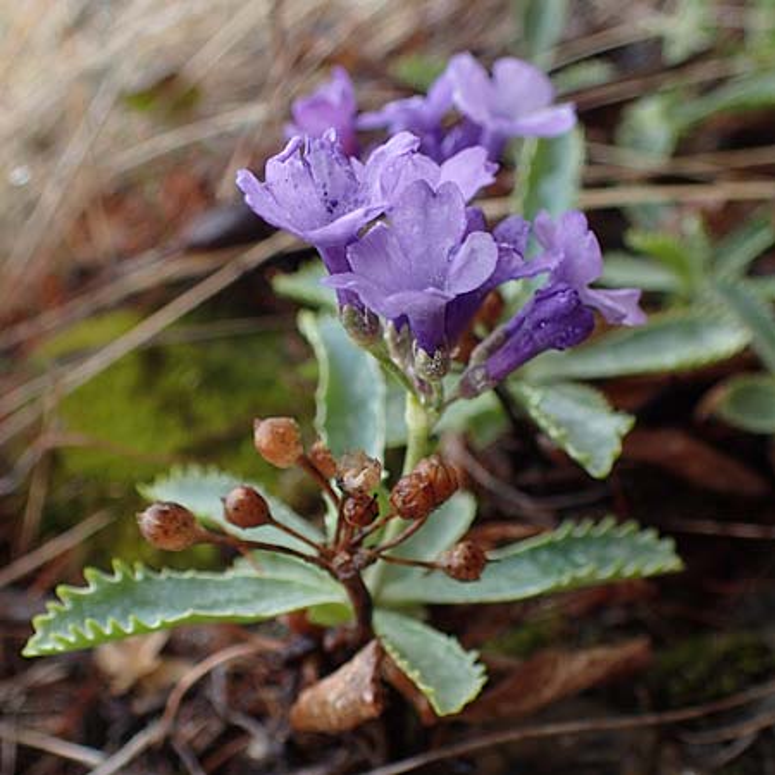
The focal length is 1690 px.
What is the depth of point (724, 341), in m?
0.190
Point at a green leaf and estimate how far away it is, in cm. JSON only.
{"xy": [159, 603], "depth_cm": 15.8}
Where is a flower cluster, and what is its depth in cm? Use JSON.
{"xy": [434, 226], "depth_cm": 13.9}
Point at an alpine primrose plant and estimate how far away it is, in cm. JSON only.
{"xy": [429, 353], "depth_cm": 14.7}
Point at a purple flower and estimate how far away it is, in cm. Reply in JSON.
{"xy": [431, 264], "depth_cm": 14.1}
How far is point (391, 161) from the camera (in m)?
0.141
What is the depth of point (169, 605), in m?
0.158
